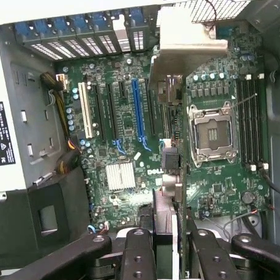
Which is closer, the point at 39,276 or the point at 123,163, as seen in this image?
the point at 39,276

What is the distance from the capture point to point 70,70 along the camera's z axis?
0.38 meters

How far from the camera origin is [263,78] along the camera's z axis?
0.37 m

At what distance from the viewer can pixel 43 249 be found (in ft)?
0.88

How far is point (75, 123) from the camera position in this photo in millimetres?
390

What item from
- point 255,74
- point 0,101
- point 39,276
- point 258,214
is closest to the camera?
point 39,276

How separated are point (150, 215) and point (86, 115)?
0.27 metres

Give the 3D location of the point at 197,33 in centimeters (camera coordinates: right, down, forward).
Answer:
(2.1, -3.8, 8.6)

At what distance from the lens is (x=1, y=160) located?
253mm

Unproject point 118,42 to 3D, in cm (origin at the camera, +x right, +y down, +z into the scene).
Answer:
(-2.8, -12.7, 31.6)

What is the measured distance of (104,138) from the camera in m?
0.39

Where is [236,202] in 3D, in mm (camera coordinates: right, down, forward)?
(165, 107, 400)

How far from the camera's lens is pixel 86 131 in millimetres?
379

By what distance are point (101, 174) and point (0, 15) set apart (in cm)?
25.0

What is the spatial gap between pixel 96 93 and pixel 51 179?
0.497ft

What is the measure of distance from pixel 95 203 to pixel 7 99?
0.737ft

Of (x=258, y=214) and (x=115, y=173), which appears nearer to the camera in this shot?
(x=115, y=173)

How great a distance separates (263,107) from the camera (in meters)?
0.38

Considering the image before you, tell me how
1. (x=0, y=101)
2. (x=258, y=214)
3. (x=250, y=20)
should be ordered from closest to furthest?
(x=0, y=101) → (x=250, y=20) → (x=258, y=214)

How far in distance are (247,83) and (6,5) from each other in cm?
33.0

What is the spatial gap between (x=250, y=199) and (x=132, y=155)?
212 millimetres

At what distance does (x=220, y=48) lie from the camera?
84mm

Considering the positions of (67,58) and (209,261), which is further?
(67,58)
